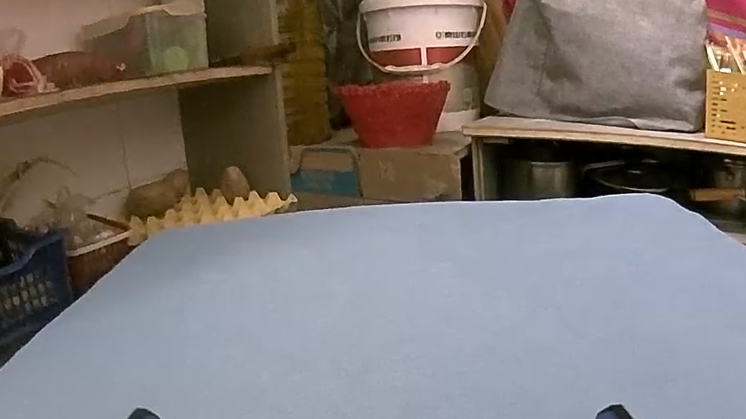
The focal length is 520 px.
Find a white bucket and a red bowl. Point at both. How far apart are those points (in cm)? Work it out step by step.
White bucket: pixel (422, 23), depth ≈ 107.2 cm
Red bowl: pixel (389, 114), depth ≈ 96.1 cm
Gap in the image plane ≈ 26.5 cm
Depth gap = 107.2 - 96.1 = 11.1 cm
Straight-line distance = √(gap in the image plane² + depth gap²) = √(26.5² + 11.1²) = 28.7 cm
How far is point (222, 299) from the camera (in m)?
0.456
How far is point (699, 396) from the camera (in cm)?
25.9
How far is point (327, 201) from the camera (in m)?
1.009
